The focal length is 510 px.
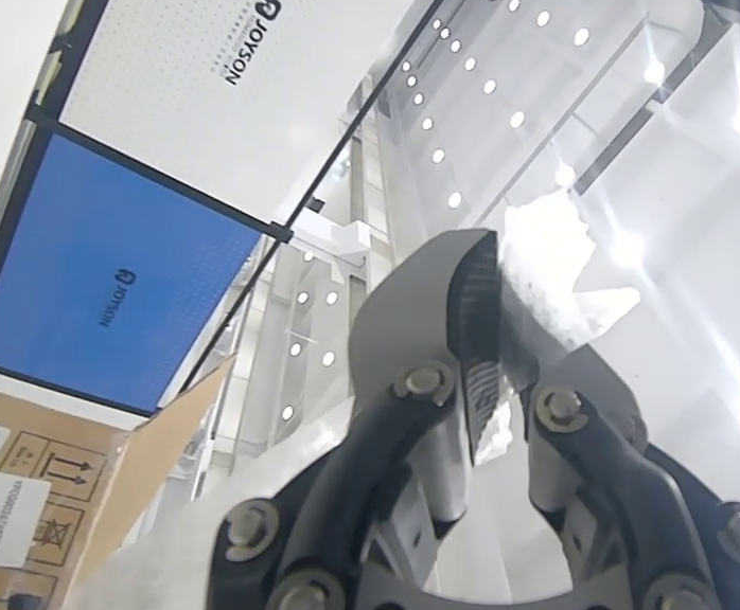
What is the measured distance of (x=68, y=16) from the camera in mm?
2119

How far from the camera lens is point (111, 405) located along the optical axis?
10.958 feet

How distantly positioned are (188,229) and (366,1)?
1.353 m

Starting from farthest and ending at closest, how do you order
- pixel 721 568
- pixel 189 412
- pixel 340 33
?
pixel 340 33, pixel 189 412, pixel 721 568

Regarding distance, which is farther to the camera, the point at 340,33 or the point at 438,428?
the point at 340,33

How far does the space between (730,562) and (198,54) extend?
246.8 cm

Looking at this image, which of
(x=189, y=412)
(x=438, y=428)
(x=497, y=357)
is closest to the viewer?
(x=438, y=428)

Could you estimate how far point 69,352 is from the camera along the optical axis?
10.123 feet

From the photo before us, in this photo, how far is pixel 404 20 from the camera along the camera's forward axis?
6.958 ft

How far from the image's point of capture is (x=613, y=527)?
66 millimetres

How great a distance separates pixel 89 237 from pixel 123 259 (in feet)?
0.561

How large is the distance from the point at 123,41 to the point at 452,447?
2513 mm

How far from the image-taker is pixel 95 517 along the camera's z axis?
33.1 cm

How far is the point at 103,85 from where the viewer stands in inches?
88.72

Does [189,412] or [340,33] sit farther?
[340,33]

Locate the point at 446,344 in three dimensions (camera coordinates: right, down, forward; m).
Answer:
(0.016, 0.008, 0.103)

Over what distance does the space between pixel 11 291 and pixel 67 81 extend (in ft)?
3.779

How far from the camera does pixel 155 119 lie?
7.660 ft

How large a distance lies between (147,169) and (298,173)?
25.37 inches

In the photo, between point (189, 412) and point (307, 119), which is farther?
point (307, 119)

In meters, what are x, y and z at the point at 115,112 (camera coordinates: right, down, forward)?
(-1.059, -0.810, 2.324)

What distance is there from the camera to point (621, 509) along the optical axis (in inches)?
2.62

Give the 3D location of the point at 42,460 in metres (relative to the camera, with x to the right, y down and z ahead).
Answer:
(-0.186, 0.089, 0.337)
